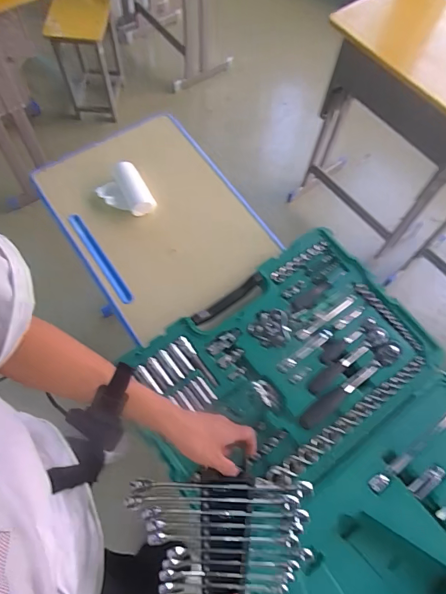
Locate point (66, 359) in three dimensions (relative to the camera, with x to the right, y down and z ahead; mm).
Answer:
(-179, 75, 448)

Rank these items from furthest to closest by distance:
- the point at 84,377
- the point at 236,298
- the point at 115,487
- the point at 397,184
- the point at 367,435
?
the point at 397,184, the point at 115,487, the point at 236,298, the point at 367,435, the point at 84,377

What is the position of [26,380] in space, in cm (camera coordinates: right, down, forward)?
(-22.4, 9.8, 44.1)

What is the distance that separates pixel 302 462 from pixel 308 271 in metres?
0.37

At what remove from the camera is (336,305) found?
790 mm

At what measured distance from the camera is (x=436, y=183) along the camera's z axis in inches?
54.85

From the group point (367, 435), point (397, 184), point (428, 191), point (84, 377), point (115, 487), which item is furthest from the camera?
point (397, 184)

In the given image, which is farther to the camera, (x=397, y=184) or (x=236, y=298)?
(x=397, y=184)

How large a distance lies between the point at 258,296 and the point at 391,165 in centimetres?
146.5

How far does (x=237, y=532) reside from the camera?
19.10 inches

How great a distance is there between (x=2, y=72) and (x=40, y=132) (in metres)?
0.56

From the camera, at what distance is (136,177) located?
91.3 cm

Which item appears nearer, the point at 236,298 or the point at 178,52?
the point at 236,298

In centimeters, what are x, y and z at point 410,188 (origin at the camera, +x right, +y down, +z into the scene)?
(88.2, -48.9, 193.5)

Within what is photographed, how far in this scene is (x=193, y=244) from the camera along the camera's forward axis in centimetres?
91.0

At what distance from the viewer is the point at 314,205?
1847 mm

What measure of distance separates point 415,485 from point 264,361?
0.33 m

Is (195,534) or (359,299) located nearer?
(195,534)

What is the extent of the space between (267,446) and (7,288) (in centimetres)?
48.8

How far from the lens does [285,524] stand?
1.614 ft

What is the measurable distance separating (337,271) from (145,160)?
1.842 ft

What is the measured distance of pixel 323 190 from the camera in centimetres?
184.3

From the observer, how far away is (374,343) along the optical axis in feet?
2.49
